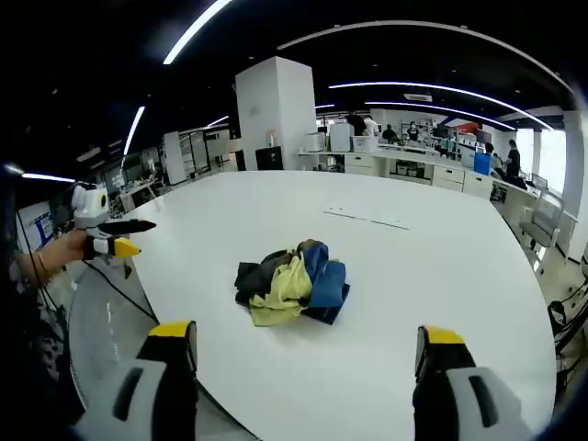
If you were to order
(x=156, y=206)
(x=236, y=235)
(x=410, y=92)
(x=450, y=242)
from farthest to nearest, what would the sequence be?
(x=410, y=92) > (x=156, y=206) > (x=236, y=235) > (x=450, y=242)

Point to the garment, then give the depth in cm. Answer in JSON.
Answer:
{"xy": [292, 283], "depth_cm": 26.6}

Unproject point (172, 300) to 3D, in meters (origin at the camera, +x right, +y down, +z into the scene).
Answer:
(-0.272, 0.135, 0.321)

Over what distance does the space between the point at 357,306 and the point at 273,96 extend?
120.81 inches

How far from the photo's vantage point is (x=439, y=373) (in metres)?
0.049

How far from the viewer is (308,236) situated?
511 millimetres

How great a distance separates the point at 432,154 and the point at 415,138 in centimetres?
115.3

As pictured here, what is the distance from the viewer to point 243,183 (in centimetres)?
119.4

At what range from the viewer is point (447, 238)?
43.4cm

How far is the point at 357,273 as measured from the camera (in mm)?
365

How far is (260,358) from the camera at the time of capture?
224 mm

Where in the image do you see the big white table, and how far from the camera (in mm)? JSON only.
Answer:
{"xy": [441, 276], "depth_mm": 320}

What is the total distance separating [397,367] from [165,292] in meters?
0.459

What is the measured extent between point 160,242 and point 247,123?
2.965m

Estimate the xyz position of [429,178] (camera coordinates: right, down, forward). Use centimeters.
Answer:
(299.9, -136.2, 374.9)

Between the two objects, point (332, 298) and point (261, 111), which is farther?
point (261, 111)

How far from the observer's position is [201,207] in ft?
2.811

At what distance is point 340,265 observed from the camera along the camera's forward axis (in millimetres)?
336

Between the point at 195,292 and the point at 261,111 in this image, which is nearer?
the point at 195,292
